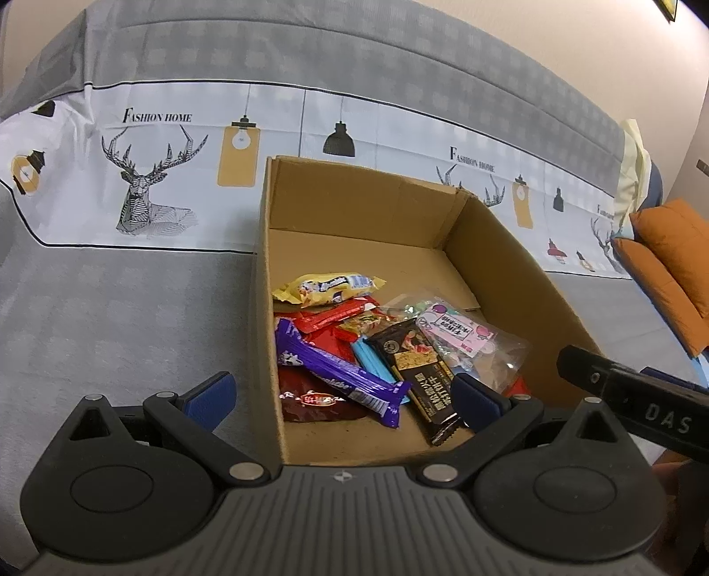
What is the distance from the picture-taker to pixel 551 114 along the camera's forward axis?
63.8 cm

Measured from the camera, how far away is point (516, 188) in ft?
2.21

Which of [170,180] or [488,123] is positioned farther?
[488,123]

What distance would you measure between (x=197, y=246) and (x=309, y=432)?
0.960 ft

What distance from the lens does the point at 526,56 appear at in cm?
55.6

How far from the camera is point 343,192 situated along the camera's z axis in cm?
40.2

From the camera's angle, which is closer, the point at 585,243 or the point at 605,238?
the point at 585,243

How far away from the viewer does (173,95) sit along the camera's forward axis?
0.43 meters

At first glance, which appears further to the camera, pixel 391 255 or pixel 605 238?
pixel 605 238

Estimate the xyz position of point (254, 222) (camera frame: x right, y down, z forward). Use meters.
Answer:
(-0.132, -0.108, 0.462)

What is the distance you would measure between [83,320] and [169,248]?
0.15 metres

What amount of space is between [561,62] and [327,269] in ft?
3.24

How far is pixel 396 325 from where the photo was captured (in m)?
0.32

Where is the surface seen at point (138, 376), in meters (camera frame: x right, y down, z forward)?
(-0.189, 0.073, 0.252)

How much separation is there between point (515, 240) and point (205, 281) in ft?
1.23

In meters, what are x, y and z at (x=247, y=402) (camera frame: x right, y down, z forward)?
(-0.085, 0.092, 0.269)

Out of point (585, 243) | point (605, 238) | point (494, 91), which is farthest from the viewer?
point (605, 238)

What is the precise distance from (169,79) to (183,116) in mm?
88

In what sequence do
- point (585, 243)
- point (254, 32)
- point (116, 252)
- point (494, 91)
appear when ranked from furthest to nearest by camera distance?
point (585, 243) > point (494, 91) > point (254, 32) > point (116, 252)

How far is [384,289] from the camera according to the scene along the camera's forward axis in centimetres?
39.2

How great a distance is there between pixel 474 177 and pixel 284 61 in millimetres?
446

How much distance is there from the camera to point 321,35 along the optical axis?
46.0 cm

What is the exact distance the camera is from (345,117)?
0.53 metres
